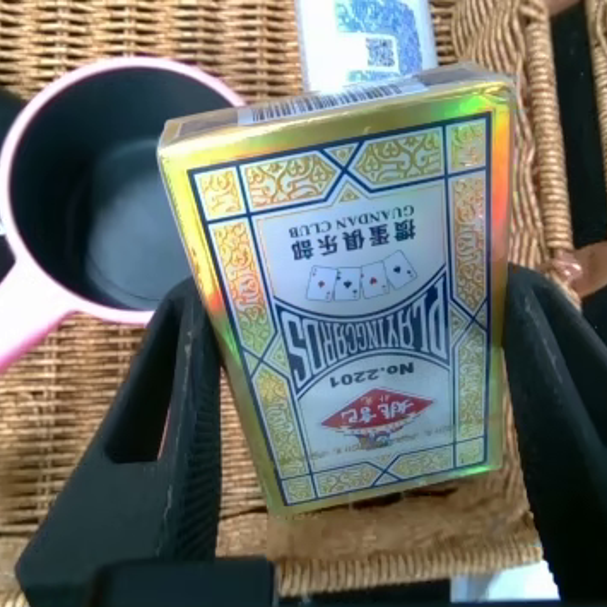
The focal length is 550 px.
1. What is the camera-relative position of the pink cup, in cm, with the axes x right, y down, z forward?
(-8.6, -3.8, 21.0)
